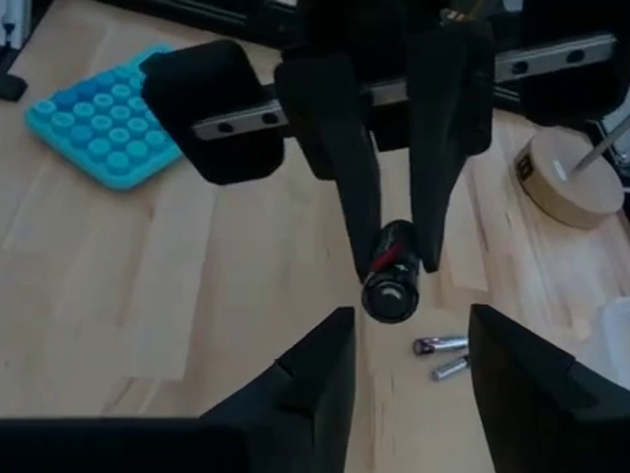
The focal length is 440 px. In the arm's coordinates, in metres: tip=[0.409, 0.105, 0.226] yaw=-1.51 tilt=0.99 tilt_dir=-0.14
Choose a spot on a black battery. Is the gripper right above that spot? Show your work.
Black battery: at (391, 296)
Spot straight below the gripper: (405, 322)
Error right in the image ≈ -0.004 m
Error up in the image ≈ 0.005 m
Image right, in the arm's axes = (cos(yaw), sin(yaw)) = (cos(-1.51), sin(-1.51)) = (0.061, -0.998)
Image up, in the arm's axes = (-sin(yaw), cos(yaw)) = (0.998, 0.061)
Move = error right · image right + error up · image up = -0.004 · (0.061, -0.998) + 0.005 · (0.998, 0.061) = (0.005, 0.004) m
New position = tip + move = (0.409, 0.105) + (0.005, 0.004) = (0.414, 0.109) m
Distance to move = √(0.005² + 0.004²) = 0.006 m
Lined up (within 0.02 m)? 0.006 < 0.02, so yes
